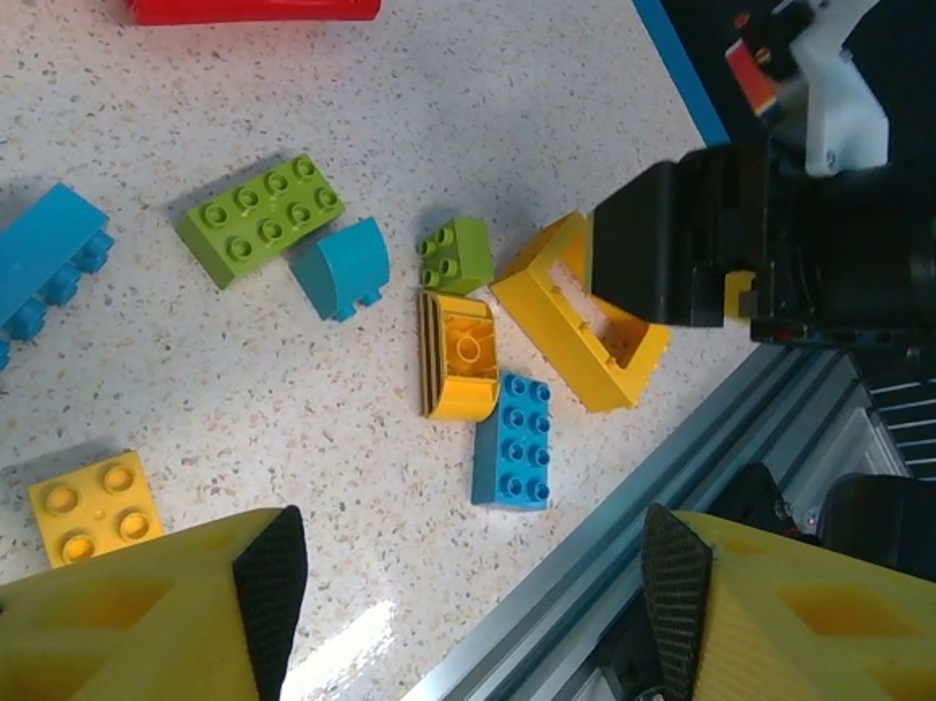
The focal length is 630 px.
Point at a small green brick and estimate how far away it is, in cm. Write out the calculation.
Location: (248, 224)
Opposite edges: (196, 256), (322, 178)
Span in pixels = √((322 − 196)² + (256 − 178)²) = 148 px
Real span ≈ 6.5 cm
Distance from the camera = focal length × real span ÷ span in pixels = 630 × 6.5 ÷ 148 = 27.7 cm
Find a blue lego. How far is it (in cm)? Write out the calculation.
Location: (345, 271)
Opposite edges: (308, 294), (386, 249)
Span in pixels = √((386 − 308)² + (294 − 249)²) = 90 px
Real span ≈ 4.0 cm
Distance from the camera = focal length × real span ÷ span in pixels = 630 × 4.0 ÷ 90 = 28.0 cm
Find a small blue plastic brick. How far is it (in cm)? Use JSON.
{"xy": [29, 267], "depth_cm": 19.7}
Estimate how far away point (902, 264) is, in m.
0.188
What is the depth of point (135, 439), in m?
0.227
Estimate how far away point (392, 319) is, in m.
0.305
